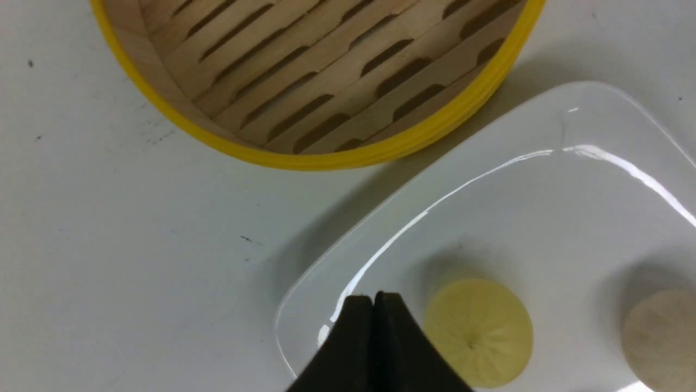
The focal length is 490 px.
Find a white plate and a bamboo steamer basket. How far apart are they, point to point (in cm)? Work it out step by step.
White plate: pixel (550, 208), depth ≈ 26.0 cm
Bamboo steamer basket: pixel (312, 85), depth ≈ 25.4 cm
Difference across the image ≈ 14.0 cm
Depth difference = 26.0 − 25.4 = 0.6 cm
Distance = √(difference across the image² + depth difference²) = √(14.0² + 0.6²) = 14.0 cm
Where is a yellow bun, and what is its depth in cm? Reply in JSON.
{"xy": [479, 334], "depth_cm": 23.4}
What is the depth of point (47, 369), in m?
0.347
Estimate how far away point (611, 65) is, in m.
0.254
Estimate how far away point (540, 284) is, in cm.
26.5
